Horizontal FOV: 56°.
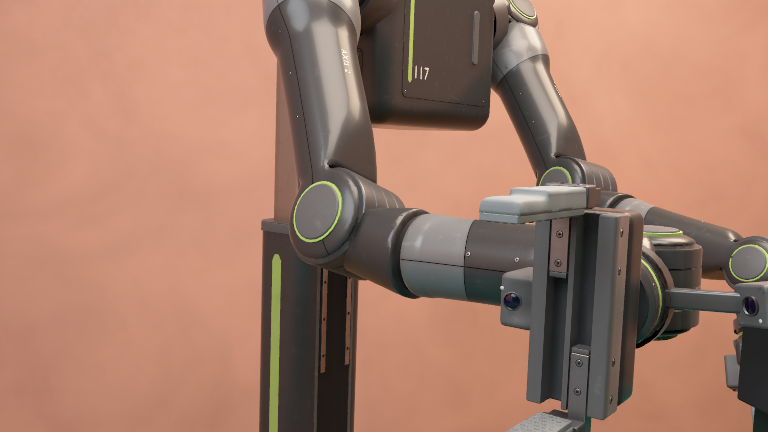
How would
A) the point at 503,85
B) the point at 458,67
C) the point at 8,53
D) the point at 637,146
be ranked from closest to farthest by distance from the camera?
1. the point at 458,67
2. the point at 503,85
3. the point at 8,53
4. the point at 637,146

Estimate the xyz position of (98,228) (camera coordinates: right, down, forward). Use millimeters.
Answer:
(-851, 37, 2137)

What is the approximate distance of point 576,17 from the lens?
225.2 cm

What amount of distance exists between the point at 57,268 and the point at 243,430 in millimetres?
751

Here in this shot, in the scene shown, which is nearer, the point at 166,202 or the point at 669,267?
the point at 669,267

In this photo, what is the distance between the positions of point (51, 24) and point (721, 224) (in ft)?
7.159

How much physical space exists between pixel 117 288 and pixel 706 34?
201.6cm

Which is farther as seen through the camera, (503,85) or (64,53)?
(64,53)

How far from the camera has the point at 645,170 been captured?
7.643ft

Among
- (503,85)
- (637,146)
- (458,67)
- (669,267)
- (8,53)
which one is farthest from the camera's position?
(637,146)

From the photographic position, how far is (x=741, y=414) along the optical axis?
2.459m

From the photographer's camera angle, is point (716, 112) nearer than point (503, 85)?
No

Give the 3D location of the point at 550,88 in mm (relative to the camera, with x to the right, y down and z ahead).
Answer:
(255, -195, 1095)

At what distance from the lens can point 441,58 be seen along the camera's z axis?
3.263ft

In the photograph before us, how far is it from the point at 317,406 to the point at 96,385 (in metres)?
1.298

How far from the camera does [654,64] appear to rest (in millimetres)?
2298

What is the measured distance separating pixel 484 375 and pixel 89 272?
4.174ft

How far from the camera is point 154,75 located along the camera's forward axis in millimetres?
2113

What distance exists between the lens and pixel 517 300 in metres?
0.418

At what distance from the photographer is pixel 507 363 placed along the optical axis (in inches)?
92.00

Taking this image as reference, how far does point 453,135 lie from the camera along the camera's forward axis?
2.241 meters

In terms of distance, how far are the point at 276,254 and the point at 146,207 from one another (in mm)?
1154

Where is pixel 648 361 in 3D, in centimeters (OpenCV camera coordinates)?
(88.5, 48.7, 239.7)
